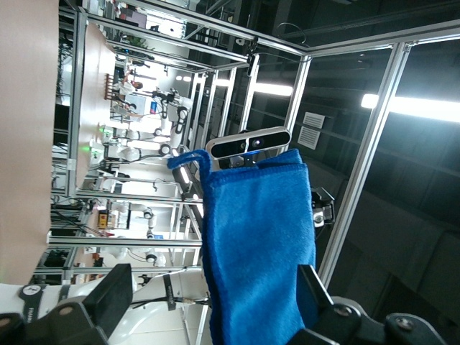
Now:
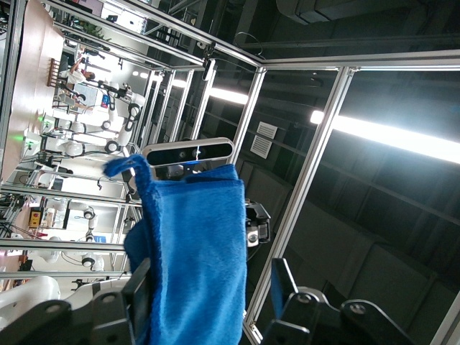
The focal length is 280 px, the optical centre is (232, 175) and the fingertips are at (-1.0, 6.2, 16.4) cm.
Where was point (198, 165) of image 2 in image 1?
[256, 155]
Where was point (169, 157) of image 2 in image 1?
[231, 149]
